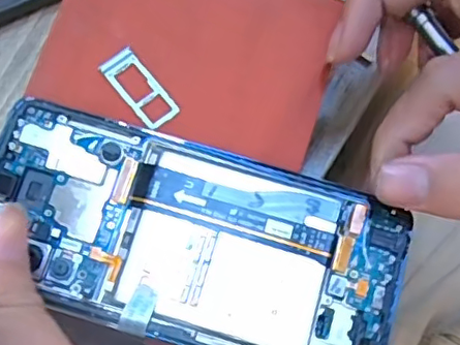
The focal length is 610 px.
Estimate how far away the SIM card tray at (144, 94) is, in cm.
24.2
